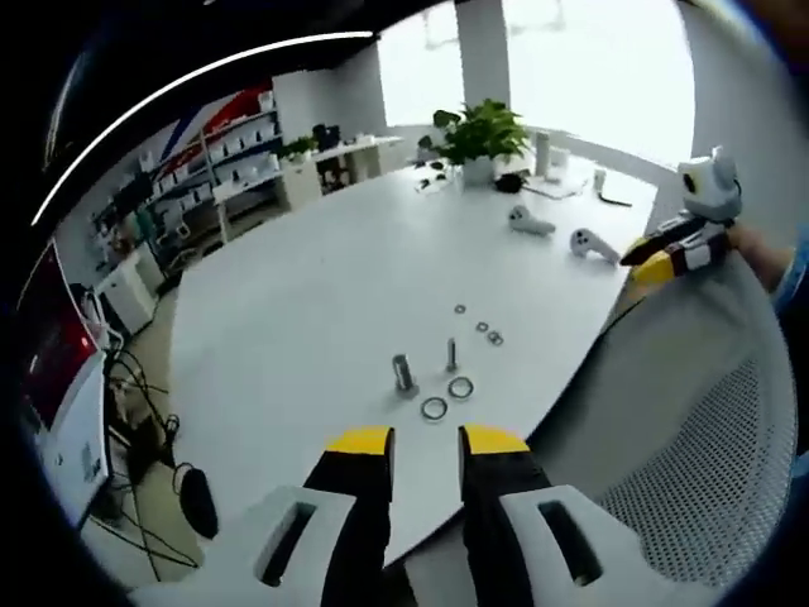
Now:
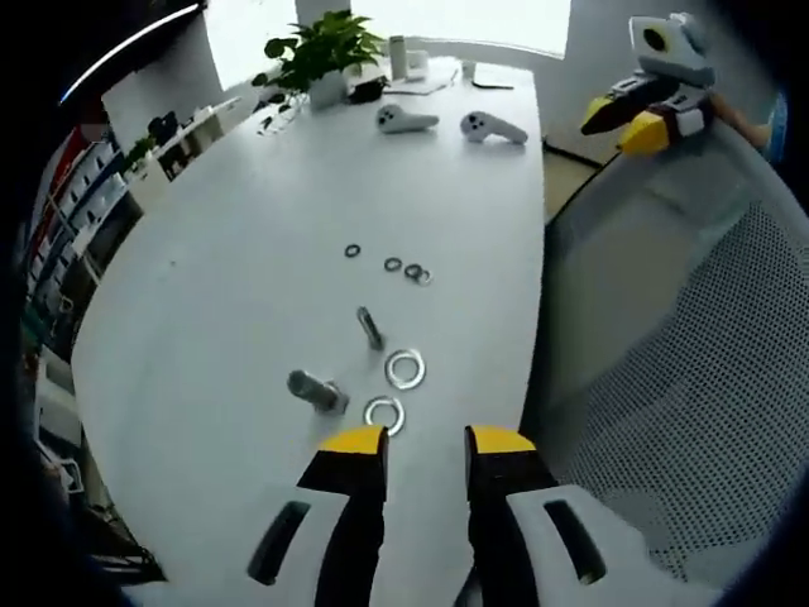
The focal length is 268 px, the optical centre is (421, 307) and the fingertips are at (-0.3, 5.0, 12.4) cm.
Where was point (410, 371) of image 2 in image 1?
[465, 391]
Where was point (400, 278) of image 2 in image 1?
[482, 337]
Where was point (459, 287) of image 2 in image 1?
[518, 355]
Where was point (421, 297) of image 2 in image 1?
[492, 353]
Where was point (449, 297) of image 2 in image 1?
[509, 359]
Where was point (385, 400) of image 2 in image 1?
[440, 401]
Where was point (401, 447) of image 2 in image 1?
[438, 432]
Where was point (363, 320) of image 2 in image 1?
[450, 346]
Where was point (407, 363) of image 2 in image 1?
[465, 386]
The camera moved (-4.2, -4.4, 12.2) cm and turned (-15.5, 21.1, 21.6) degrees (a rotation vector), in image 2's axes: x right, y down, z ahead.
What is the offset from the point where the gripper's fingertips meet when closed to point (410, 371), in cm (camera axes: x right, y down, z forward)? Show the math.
Match in image 1: (465, 391)
Lens distortion: small
Without the rotation = (465, 391) rotated by (15.5, -21.1, -21.6) degrees = (381, 314)
Disparity in y = 314 − 371 = -57 px
Pixels from centre = 314 − 307 = 7 px
Depth = (focal length × move down − pixels from centre × move ahead) ÷ disparity = (268 × (-4.4) − 7 × 12.2) ÷ (-57) = (-1179.2 − 85.4) ÷ (-57) = -1264.6 ÷ (-57) = 22.2 cm
Right of the camera = (x − centre x) × depth ÷ focal length = (410 − 421) × 22.2 ÷ 268 = -0.9 cm
Down from the camera = (y − centre y) × depth ÷ focal length = (371 − 307) × 22.2 ÷ 268 = 5.3 cm
From the fingertips = (right, down, depth) − fingertips = (-0.9, 5.3, 22.2) − (-0.3, 5.0, 12.4) = (-0.6, 0.3, 9.8) cm
Between the fingers? no
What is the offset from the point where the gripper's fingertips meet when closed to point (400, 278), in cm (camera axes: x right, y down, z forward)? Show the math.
Match in image 1: (482, 337)
Lens distortion: too large to triangulate
Estimated depth ≈ 28.3 cm
Right of the camera = (x − centre x) × depth ÷ focal length = (400 − 421) × 28.3 ÷ 268 = -2.2 cm
Down from the camera = (y − centre y) × depth ÷ focal length = (278 − 307) × 28.3 ÷ 268 = -3.1 cm
From the fingertips = (right, down, depth) − fingertips = (-2.2, -3.1, 28.3) − (-0.3, 5.0, 12.4) = (-1.9, -8.1, 15.9) cm
Between the fingers? no
